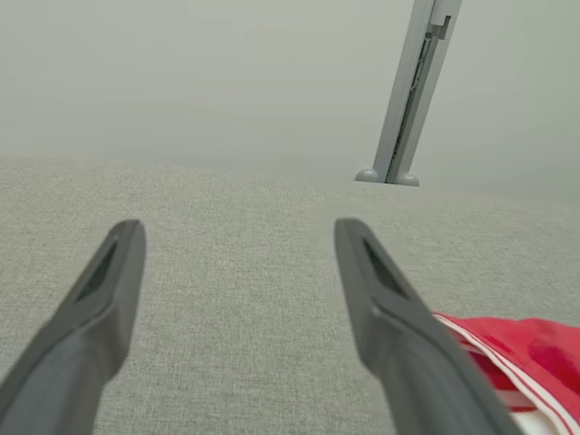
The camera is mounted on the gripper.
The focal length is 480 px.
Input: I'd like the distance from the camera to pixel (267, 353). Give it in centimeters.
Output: 26.2 centimeters.
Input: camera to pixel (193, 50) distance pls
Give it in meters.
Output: 0.697 meters.
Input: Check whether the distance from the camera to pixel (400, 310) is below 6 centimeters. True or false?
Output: False.
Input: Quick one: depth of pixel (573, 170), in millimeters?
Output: 858 millimeters.
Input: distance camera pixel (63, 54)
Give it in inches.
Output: 26.9 inches.
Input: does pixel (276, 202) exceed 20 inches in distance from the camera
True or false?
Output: False.
